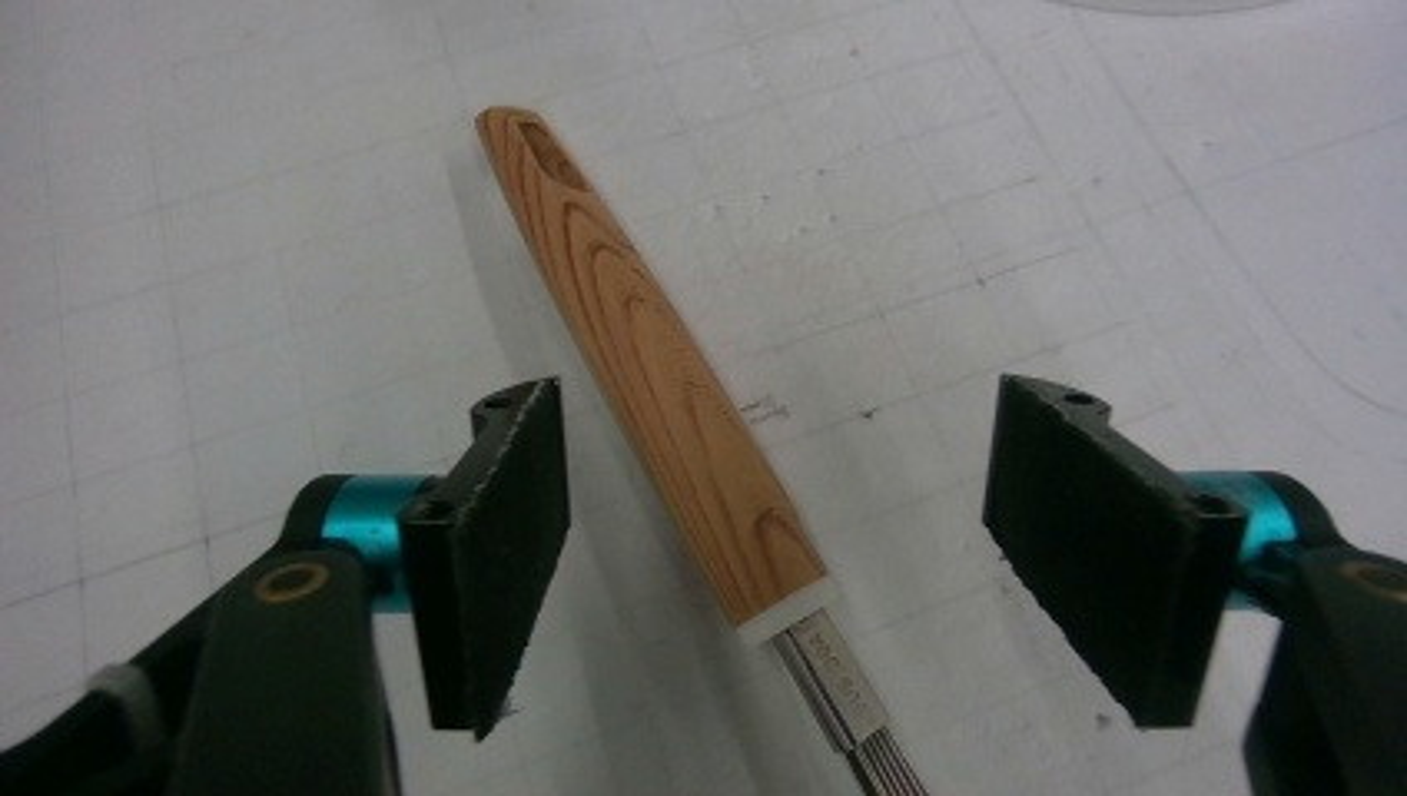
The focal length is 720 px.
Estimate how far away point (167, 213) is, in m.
0.161
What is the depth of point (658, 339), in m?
0.130
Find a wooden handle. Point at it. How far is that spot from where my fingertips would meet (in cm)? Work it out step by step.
Where the fingertips would meet: pixel (759, 439), depth ≈ 11.2 cm
Wooden handle: pixel (685, 429), depth ≈ 12.3 cm
Forward = object depth − fingertip depth = 12.3 − 11.2 = 1.1 cm
Right of the fingertips ≈ -1.2 cm
Down from the fingertips ≈ -0.1 cm
Total distance = √(forward² + right² + down²) = √(1.1² + (-1.2)² + (-0.1)²) = 1.6 cm
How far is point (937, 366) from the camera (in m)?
0.150
